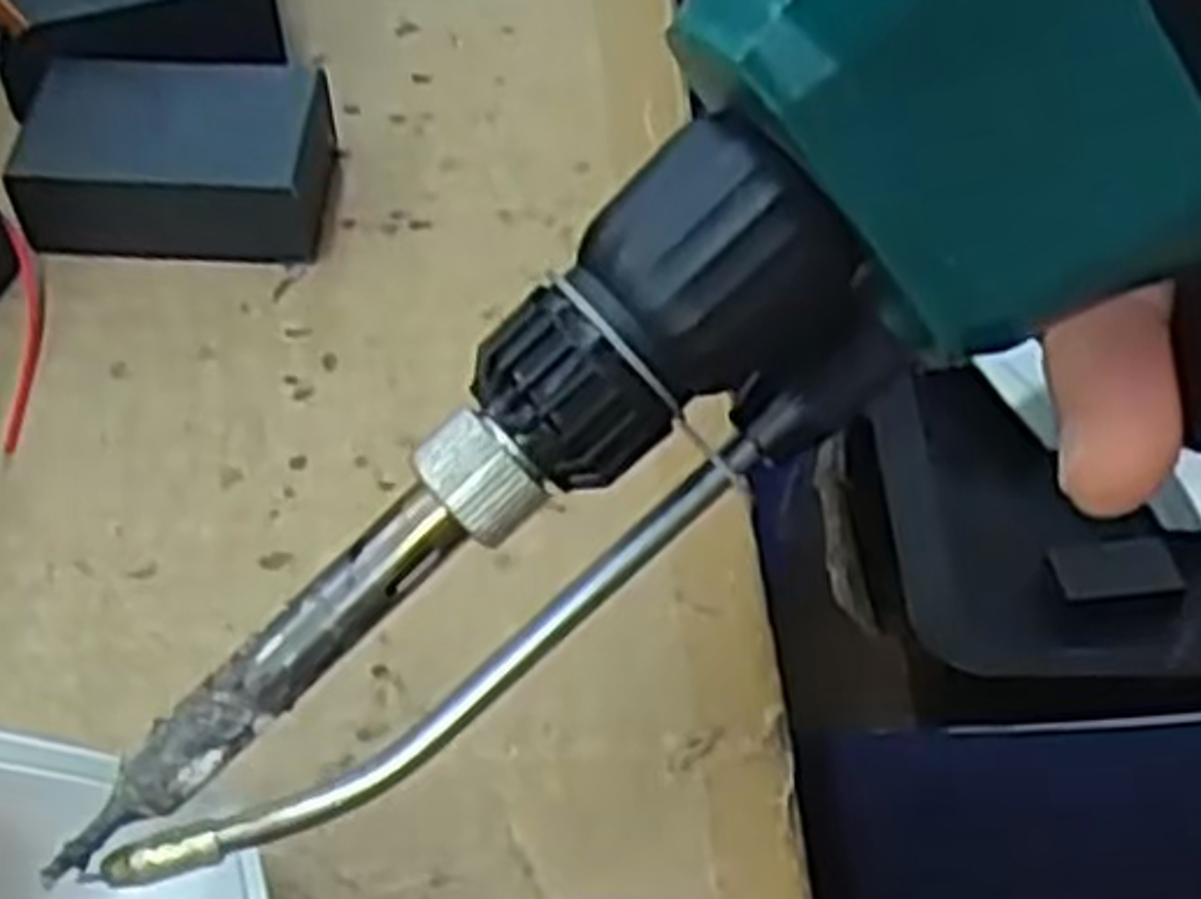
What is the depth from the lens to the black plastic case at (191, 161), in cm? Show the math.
Edge pixels: (10, 157), (336, 165)
Actual size across the line of sight ~ 5.4 cm
Size in the image = sqrt((336 - 10)**2 + (165 - 157)**2) = 326 px
Focal length ~ 1590 px
Distance = focal length * actual size / size in the image = 1590 * 5.4 / 326 = 26.3 cm
